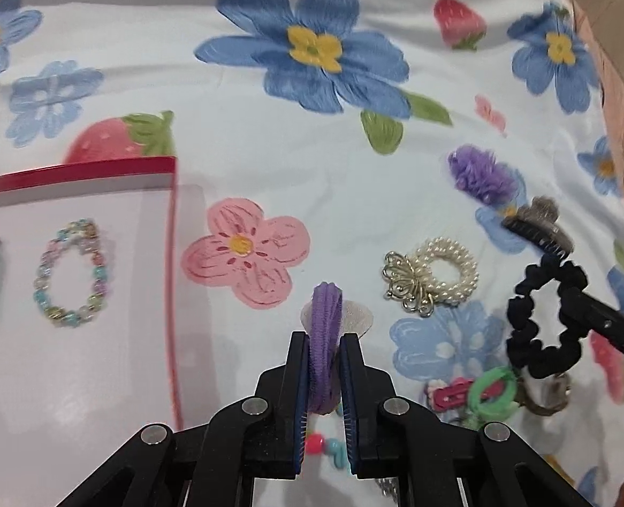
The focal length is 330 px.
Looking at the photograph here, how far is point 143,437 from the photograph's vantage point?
0.209 ft

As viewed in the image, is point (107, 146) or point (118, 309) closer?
point (118, 309)

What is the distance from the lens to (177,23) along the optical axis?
28.9cm

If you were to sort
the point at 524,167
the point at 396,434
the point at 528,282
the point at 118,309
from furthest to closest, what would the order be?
the point at 524,167
the point at 528,282
the point at 118,309
the point at 396,434

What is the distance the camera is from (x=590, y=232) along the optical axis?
1.279 feet

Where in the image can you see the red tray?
(166,279)

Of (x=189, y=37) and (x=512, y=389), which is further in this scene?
(x=189, y=37)

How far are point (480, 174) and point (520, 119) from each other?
30.8cm

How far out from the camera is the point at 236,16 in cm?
31.9

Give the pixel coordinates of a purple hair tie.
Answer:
[325, 329]

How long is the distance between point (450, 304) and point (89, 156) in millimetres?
302

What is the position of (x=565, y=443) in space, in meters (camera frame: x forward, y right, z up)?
(0.173, 0.203, -0.152)

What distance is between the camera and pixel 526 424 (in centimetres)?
18.3

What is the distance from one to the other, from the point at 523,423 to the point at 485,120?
444mm

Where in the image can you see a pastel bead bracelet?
[70,276]

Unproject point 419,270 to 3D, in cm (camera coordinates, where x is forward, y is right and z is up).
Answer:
(22.9, 7.7, -1.2)

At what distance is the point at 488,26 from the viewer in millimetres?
419

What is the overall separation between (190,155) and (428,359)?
223 millimetres

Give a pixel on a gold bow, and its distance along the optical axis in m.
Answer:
(432, 276), 0.228 m

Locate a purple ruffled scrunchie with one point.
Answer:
(480,174)

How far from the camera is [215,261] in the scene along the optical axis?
19.9 centimetres

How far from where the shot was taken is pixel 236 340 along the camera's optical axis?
0.17 m
